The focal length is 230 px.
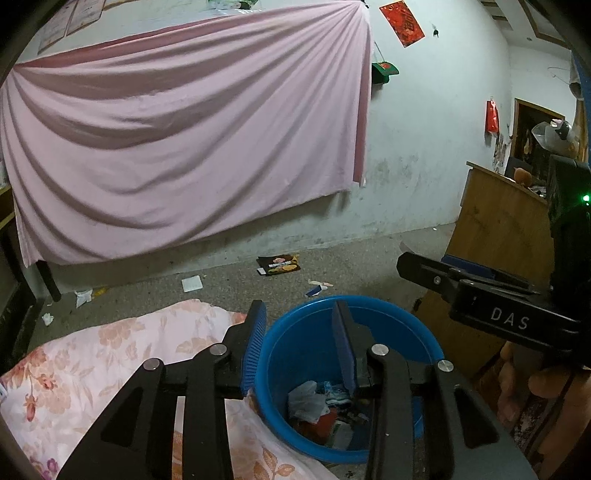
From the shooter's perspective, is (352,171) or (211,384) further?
(352,171)

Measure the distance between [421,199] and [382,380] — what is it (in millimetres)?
1778

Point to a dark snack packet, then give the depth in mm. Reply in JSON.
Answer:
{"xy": [279, 263], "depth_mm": 1195}

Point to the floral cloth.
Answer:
[92, 362]

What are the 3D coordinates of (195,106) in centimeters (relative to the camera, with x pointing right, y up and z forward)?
(-38.3, 53.9, 67.3)

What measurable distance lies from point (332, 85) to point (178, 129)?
686 millimetres

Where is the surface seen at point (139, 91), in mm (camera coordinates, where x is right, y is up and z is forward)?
(-594, 596, 540)

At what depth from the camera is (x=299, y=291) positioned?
103.0 centimetres

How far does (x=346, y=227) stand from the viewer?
136.5 cm

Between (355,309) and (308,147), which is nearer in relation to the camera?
(355,309)

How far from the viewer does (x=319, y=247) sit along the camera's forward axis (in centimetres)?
135.8

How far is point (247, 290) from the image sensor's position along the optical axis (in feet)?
3.303

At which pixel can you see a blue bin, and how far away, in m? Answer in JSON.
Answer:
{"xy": [425, 343], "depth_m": 0.279}

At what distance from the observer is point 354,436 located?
1.101ft

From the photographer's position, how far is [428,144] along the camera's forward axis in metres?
1.270

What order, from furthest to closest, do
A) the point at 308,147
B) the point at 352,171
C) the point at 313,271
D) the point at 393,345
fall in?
the point at 313,271 > the point at 352,171 > the point at 308,147 > the point at 393,345

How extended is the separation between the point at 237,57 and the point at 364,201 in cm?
104.8

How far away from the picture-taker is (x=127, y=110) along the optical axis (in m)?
0.552

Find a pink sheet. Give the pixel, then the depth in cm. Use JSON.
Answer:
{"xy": [185, 147], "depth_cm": 74.5}

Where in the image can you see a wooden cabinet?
(506, 236)

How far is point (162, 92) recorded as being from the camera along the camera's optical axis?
0.595 m

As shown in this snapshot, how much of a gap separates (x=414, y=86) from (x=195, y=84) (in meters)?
1.249
